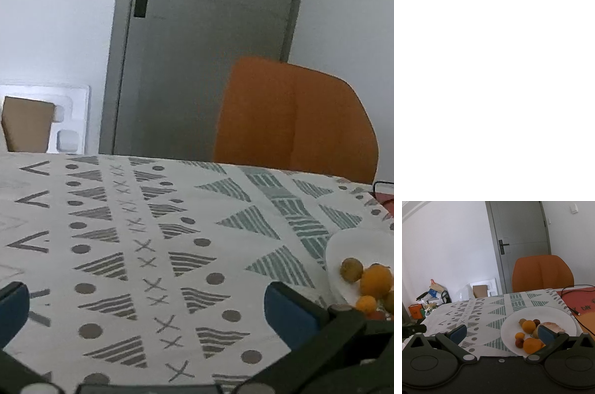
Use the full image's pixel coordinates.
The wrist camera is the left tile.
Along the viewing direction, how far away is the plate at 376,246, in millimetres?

426mm.

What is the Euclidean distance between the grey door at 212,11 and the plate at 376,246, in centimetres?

Best guess: 147.4cm.

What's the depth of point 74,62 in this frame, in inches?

It's about 60.0in away.

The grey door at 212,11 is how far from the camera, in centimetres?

It's roughly 156.7cm from the lens.

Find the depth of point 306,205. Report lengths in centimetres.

It's about 53.1cm away.

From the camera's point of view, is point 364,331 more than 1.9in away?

Yes.

